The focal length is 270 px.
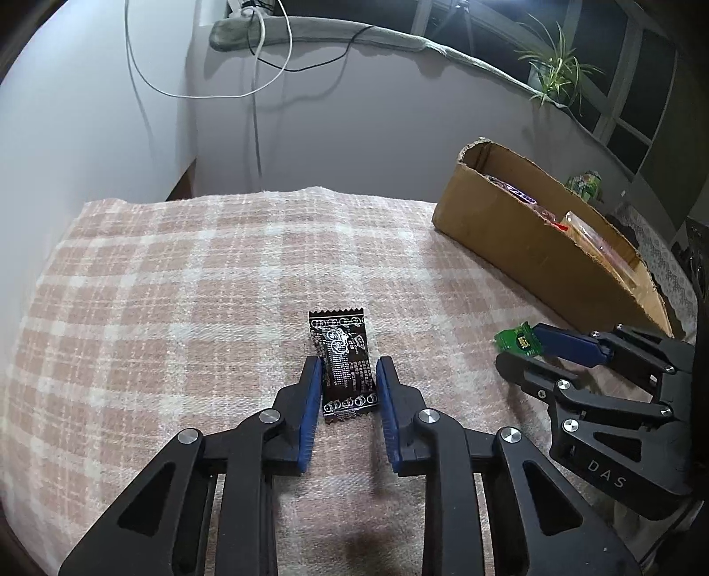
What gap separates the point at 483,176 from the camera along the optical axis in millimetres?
154

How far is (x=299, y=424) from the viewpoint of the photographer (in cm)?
7.6

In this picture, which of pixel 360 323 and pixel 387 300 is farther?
pixel 387 300

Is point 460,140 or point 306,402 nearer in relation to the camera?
point 306,402

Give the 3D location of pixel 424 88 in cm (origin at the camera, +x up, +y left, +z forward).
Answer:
(44.0, -16.0, 44.5)

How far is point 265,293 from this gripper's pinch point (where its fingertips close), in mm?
58

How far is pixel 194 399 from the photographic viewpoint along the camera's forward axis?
0.330ft

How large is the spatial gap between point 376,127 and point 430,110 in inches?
5.19

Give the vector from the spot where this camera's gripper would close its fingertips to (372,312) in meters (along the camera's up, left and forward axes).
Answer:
(0.025, -0.013, 0.017)

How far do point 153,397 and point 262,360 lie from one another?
5.8 cm

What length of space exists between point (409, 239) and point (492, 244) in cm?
6.4

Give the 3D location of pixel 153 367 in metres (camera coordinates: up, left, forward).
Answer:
(-0.036, 0.095, 0.104)

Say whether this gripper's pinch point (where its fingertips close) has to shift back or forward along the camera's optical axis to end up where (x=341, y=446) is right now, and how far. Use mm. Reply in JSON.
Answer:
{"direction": "back", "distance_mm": 29}

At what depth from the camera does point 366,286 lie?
0.158 meters

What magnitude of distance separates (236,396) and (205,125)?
587mm

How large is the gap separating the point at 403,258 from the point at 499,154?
21.7 centimetres

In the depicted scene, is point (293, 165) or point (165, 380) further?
point (293, 165)

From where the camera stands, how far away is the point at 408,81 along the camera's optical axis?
0.432 meters

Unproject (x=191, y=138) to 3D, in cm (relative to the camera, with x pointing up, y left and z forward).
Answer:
(33.3, 33.7, 43.8)

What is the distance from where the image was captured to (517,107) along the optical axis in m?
0.468

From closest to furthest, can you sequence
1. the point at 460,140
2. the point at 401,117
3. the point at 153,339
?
the point at 153,339 < the point at 401,117 < the point at 460,140

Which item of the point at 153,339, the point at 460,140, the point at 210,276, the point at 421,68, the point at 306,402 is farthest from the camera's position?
the point at 460,140

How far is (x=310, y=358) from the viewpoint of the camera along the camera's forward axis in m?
0.113

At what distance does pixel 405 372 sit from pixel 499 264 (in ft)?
0.410

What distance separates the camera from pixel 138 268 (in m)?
0.135

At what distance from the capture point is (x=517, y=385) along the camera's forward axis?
132mm

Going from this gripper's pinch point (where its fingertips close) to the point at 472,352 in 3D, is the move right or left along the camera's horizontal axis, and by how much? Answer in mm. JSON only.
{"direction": "right", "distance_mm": 70}
